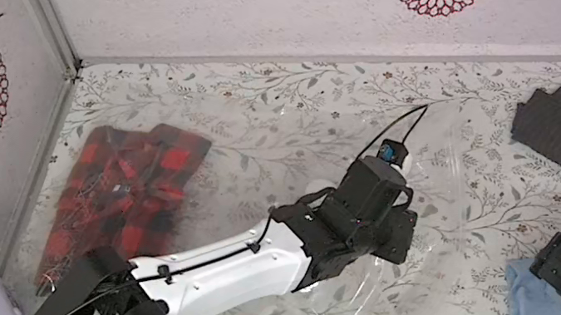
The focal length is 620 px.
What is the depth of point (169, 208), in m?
1.005
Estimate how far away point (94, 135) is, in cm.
111.7
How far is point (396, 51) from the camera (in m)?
1.272
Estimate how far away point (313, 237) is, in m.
0.628
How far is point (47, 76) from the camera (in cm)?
122.2
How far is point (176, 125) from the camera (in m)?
1.138
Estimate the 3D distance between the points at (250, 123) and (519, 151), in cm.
48.5
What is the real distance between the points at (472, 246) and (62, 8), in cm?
86.3
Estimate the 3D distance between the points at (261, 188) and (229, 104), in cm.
20.8
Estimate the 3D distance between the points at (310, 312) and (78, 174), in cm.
45.0
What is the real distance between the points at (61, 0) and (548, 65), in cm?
95.0
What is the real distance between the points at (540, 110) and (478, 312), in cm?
41.6
